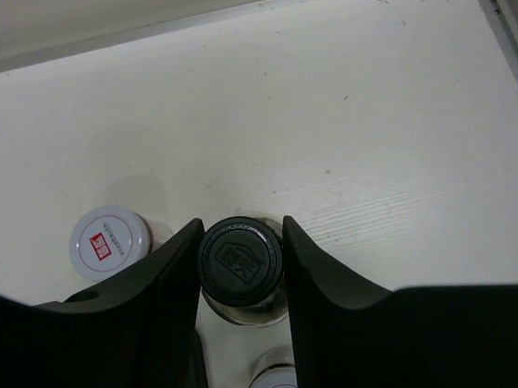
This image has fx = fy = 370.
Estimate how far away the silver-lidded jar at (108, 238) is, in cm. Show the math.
Actual size ~ 6.6 cm
Edge pixels: (72, 261), (143, 217)
Size in the image = sqrt((143 - 72)**2 + (261 - 217)**2) = 84 px
Depth = focal length * actual size / size in the image = 370 * 6.6 / 84 = 29.1 cm
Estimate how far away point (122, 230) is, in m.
0.290
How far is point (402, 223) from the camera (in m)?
0.371
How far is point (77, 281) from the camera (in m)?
0.378
